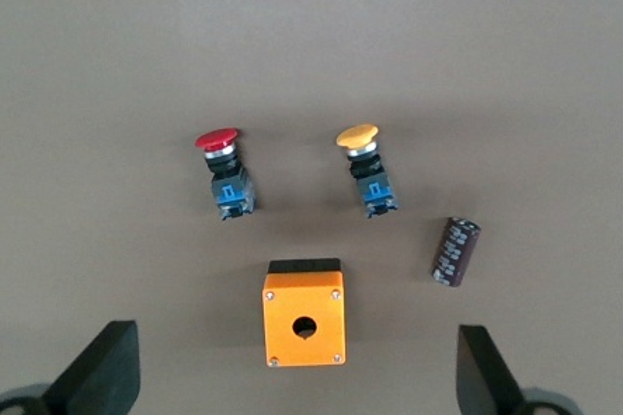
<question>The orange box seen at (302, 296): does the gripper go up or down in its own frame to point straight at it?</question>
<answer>down</answer>
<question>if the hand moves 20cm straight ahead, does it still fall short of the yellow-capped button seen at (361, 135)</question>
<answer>yep</answer>
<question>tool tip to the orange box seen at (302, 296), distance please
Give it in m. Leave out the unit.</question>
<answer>0.331</answer>
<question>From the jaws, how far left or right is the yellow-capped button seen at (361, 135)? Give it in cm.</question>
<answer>3.4 right</answer>
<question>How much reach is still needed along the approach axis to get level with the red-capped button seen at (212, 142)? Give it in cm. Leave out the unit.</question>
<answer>32.3</answer>
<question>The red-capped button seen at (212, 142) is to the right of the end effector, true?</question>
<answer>nope</answer>
